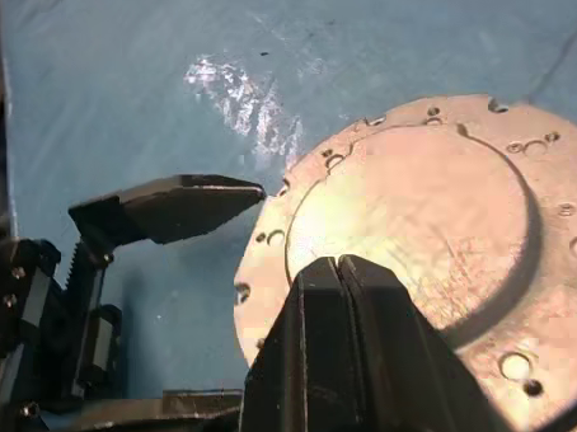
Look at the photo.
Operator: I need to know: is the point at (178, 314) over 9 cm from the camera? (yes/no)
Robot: yes
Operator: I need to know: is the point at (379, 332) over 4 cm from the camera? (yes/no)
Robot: yes
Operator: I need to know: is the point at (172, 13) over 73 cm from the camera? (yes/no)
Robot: no
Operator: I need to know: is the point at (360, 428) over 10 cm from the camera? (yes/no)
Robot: no
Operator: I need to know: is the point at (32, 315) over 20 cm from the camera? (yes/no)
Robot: no
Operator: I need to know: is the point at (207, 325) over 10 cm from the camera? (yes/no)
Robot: yes
